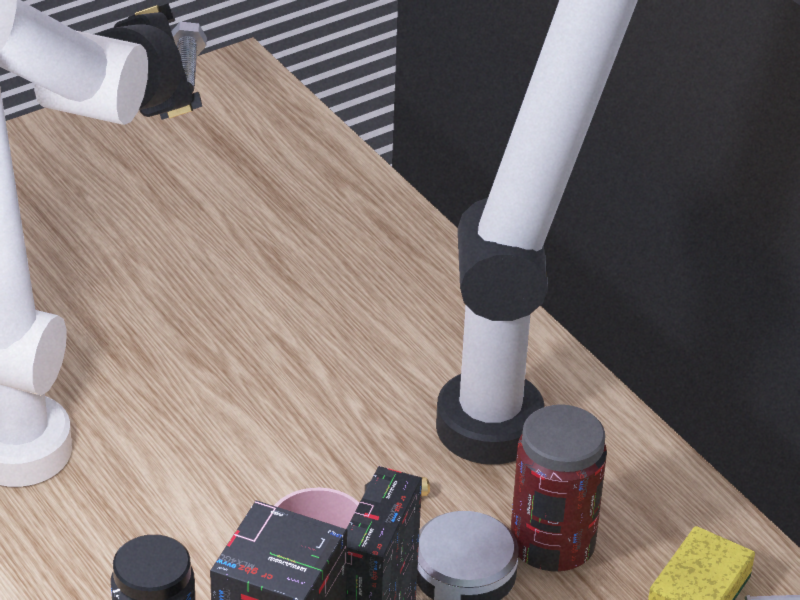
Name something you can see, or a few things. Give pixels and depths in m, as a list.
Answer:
- bolt [189, 47]: 2.185 m
- jar [558, 487]: 1.841 m

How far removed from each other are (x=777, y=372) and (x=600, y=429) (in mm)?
427

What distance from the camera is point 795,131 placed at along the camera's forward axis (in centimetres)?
207.3

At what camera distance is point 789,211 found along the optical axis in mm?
2122

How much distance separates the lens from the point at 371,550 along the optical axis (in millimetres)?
1686

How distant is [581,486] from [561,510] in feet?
0.094

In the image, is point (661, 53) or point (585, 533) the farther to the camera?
point (661, 53)

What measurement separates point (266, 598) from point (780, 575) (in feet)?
1.664

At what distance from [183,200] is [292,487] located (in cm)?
41.0

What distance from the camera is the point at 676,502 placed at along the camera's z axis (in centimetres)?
197.7

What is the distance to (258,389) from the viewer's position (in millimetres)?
2069

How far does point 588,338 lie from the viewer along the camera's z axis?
2.506 metres

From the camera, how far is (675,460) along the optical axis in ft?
6.615

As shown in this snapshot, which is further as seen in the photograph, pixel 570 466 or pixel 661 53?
pixel 661 53

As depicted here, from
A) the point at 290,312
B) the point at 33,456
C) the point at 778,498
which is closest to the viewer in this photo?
the point at 33,456

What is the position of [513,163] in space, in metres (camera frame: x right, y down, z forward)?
(0.089, -0.108, 1.828)

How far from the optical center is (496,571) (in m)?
1.862

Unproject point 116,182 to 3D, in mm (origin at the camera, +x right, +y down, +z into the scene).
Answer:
(-280, -116, 2292)
